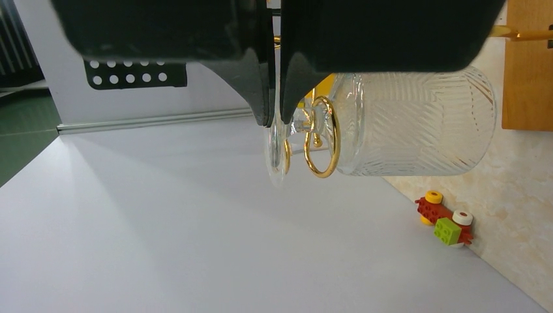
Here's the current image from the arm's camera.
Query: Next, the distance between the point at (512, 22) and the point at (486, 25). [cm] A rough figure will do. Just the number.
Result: 45
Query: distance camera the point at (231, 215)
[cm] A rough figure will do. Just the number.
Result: 59
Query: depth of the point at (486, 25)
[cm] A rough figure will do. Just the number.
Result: 3
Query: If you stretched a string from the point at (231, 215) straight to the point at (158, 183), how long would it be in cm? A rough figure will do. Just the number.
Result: 25
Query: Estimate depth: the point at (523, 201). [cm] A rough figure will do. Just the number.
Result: 38
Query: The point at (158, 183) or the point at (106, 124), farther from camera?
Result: point at (106, 124)
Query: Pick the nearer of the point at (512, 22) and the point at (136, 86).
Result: point at (512, 22)
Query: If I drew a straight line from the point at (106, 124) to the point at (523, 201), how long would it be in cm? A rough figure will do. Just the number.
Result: 121
